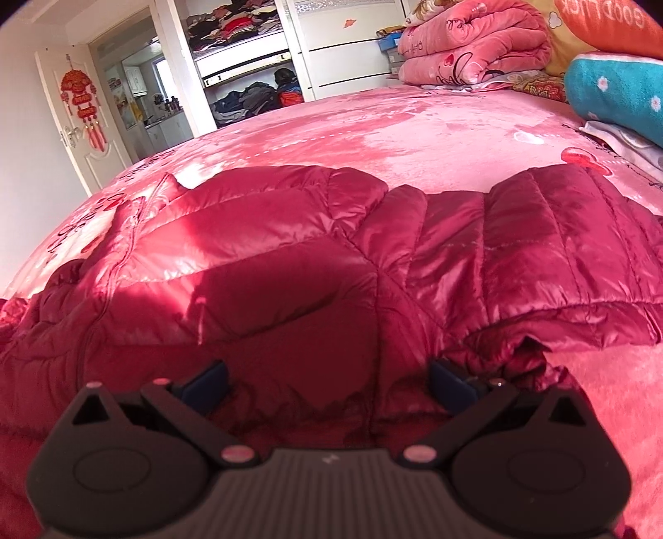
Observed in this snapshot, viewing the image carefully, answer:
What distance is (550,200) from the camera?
6.30 inches

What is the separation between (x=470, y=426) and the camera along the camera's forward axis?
64 mm

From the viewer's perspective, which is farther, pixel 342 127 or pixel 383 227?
pixel 342 127

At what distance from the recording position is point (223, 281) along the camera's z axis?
0.580 feet

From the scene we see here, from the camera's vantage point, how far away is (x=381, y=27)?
5.226 feet

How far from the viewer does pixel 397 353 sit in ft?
0.431

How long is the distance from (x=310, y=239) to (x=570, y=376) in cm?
16.5

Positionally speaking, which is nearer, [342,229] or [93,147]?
[342,229]

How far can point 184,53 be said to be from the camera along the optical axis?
4.765 ft

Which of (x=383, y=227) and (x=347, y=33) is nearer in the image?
(x=383, y=227)

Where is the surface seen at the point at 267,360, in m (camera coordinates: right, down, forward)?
(-0.029, 0.032, 0.137)

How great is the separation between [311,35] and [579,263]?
229.7 centimetres

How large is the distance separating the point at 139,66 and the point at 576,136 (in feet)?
17.370

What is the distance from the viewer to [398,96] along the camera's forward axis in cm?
80.0

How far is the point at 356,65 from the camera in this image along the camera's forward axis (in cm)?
176.3

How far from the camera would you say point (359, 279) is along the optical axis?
6.65 inches

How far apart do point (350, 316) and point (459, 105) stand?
62.0cm

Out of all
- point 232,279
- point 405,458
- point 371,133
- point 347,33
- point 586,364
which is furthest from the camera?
point 347,33

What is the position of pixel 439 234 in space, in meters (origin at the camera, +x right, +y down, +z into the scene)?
(0.071, -0.037, 0.191)

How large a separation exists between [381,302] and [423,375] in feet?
0.150

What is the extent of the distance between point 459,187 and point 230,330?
0.808ft

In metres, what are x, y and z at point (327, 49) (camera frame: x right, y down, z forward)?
(-0.023, -1.673, 1.672)

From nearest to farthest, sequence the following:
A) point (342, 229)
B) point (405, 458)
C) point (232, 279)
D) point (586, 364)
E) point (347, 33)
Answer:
point (405, 458)
point (586, 364)
point (232, 279)
point (342, 229)
point (347, 33)
